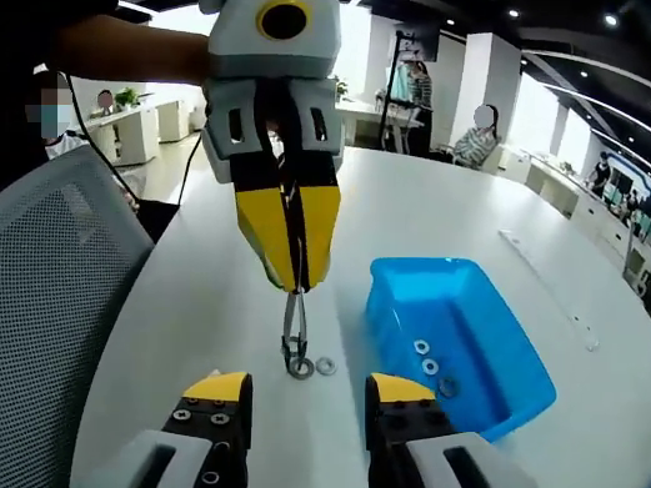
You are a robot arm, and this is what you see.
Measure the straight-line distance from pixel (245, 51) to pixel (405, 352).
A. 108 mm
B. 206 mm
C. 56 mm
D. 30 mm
B.
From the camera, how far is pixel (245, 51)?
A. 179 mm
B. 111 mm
B.
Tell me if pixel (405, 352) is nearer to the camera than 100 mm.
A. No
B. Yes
A.
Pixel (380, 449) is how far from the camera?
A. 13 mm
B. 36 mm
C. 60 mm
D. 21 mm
C.
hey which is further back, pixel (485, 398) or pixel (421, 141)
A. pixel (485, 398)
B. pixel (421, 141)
B.
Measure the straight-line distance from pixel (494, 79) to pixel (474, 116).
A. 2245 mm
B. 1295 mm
A.
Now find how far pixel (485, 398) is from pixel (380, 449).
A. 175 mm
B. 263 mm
A.
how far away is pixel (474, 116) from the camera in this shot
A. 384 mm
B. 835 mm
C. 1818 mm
C.
